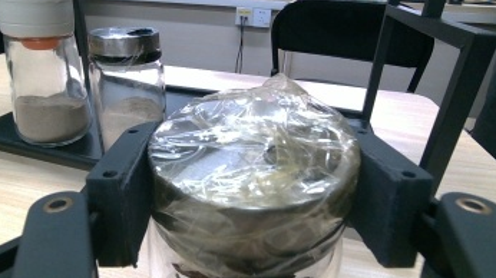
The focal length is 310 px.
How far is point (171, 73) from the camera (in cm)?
57.9
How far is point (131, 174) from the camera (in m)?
0.073
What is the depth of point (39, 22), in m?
0.254
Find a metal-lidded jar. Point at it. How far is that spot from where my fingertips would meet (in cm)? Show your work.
Where the fingertips would meet: at (241, 145), depth: about 11.2 cm
Metal-lidded jar: at (128, 83), depth: about 26.4 cm
Ahead = object depth - fingertip depth = 26.4 - 11.2 = 15.2 cm
Right of the fingertips: about -8.3 cm
Down from the fingertips: about -4.3 cm
Distance = sqrt(ahead^2 + right^2 + down^2) = sqrt(15.2^2 + (-8.3)^2 + (-4.3)^2) = 17.8 cm
